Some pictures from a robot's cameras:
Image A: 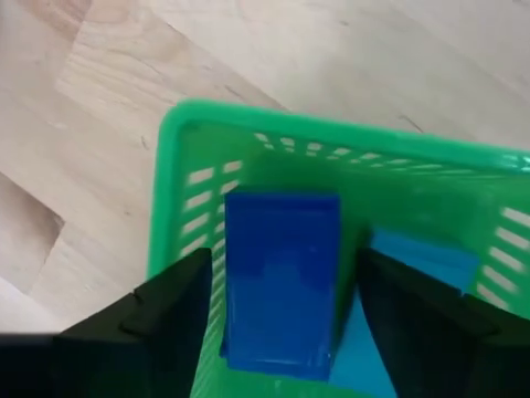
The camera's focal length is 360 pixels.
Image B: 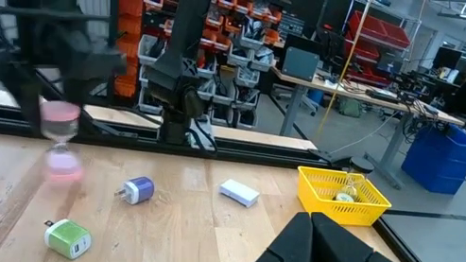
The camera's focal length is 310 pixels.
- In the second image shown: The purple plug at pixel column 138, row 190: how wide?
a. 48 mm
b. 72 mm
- a
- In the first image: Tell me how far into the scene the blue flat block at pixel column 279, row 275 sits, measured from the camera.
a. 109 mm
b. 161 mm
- a
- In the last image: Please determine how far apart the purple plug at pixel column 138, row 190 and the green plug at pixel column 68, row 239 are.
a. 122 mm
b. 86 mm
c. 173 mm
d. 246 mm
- a
